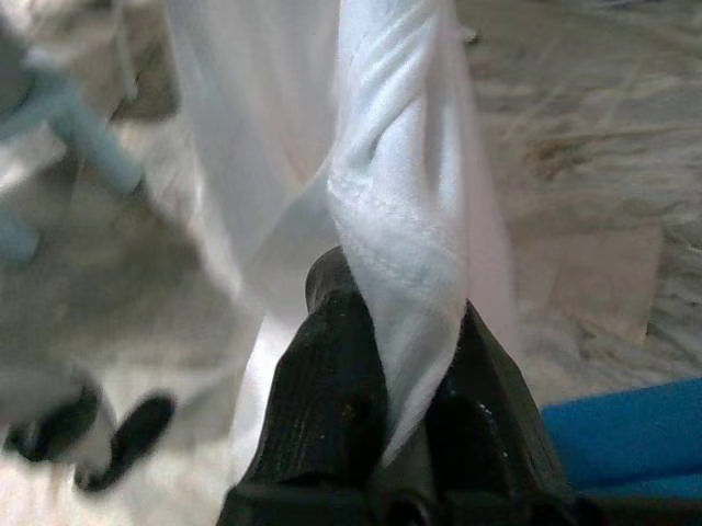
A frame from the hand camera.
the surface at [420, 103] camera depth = 68 millimetres
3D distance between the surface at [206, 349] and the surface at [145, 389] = 130 millimetres
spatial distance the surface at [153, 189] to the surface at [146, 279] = 239 millimetres
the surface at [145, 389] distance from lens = 839 millimetres
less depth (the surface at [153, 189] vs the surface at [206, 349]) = the surface at [206, 349]
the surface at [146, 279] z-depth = 937 millimetres
